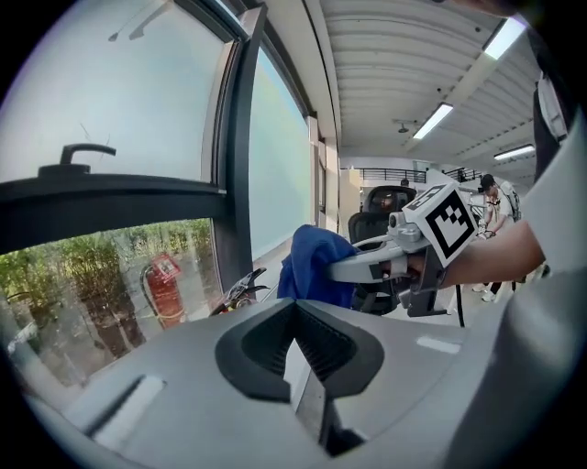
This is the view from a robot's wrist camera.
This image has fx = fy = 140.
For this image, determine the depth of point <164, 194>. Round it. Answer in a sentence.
The camera is 25 cm from point <164, 194>.
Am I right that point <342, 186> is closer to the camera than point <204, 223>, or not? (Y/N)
N.
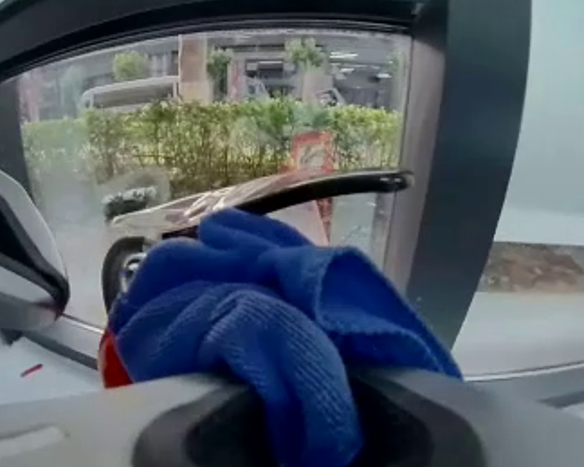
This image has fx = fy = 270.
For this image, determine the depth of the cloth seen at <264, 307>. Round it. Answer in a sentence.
The camera is 9 cm from the cloth seen at <264, 307>.
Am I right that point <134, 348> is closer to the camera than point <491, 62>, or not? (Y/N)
Y.
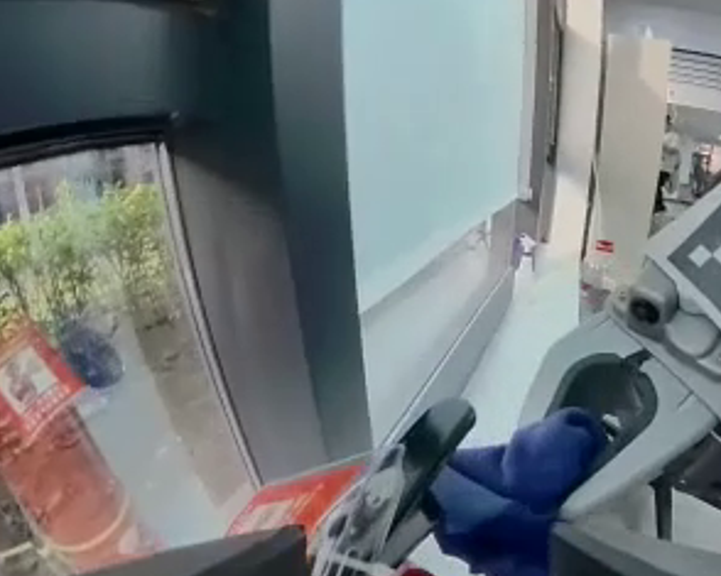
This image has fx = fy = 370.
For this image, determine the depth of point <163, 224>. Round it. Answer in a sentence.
The camera is 30 cm from point <163, 224>.
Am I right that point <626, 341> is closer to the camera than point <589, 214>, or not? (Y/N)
Y.
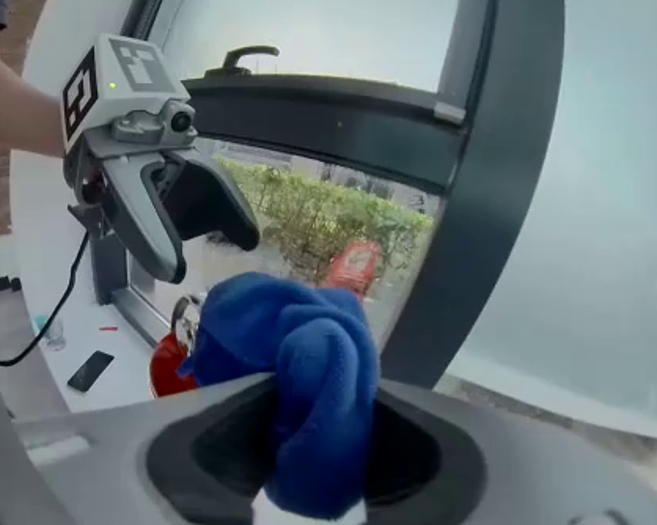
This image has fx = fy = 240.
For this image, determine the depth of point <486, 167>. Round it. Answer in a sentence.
The camera is 19 cm from point <486, 167>.
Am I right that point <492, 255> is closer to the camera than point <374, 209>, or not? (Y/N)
Y.
